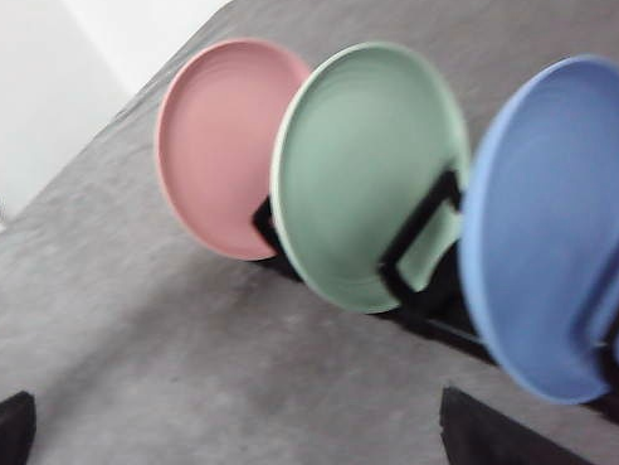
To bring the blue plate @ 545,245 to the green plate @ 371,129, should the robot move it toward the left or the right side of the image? Left
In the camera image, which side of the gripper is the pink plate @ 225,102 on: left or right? Left
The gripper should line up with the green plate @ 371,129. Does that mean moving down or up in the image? Up
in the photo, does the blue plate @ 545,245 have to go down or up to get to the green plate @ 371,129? Up
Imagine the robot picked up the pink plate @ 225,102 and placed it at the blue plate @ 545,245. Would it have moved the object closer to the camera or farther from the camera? Closer
